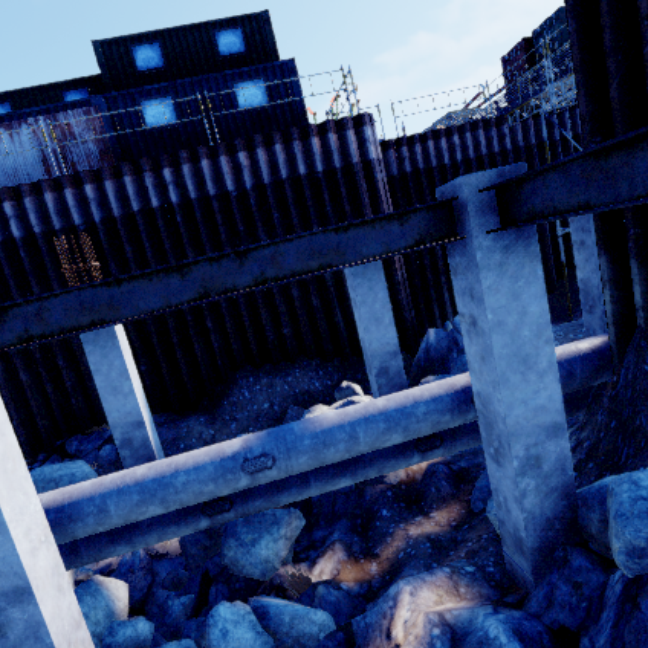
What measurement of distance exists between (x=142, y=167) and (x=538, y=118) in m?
14.5

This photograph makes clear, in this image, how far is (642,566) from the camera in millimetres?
3606

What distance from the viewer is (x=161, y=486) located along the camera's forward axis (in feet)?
19.9

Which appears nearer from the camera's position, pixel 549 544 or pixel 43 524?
pixel 43 524

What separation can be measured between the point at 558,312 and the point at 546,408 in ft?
52.6

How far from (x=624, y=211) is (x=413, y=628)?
17.0ft

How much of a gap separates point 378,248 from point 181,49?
1657 cm

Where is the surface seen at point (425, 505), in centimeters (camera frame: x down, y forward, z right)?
(297, 782, 167)

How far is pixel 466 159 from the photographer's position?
18600 mm

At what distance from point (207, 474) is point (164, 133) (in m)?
12.4

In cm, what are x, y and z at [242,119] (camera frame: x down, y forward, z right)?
(-630, 1564, -254)

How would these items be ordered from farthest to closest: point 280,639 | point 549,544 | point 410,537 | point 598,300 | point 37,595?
1. point 598,300
2. point 410,537
3. point 280,639
4. point 549,544
5. point 37,595

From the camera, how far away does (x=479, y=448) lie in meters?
8.97

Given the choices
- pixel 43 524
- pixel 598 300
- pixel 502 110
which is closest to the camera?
pixel 43 524

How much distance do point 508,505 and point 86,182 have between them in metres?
12.4

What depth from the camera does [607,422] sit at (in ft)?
20.7

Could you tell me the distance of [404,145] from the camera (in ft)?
59.3

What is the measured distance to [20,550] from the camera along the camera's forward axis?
3.97m

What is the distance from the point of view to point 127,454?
349 inches

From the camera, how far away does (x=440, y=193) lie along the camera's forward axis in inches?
188

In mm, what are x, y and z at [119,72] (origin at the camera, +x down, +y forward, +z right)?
(-8491, 17192, -6929)

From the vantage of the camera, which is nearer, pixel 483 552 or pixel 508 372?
pixel 508 372

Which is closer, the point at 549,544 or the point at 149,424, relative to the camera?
the point at 549,544
